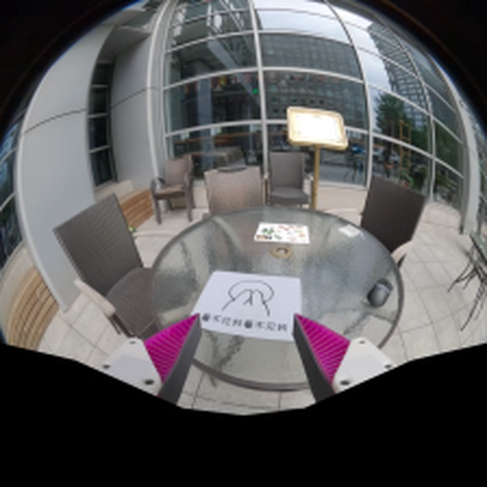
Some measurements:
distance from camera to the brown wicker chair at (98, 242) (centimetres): 92
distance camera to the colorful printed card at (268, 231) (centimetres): 80
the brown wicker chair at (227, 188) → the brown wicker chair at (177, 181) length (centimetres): 183
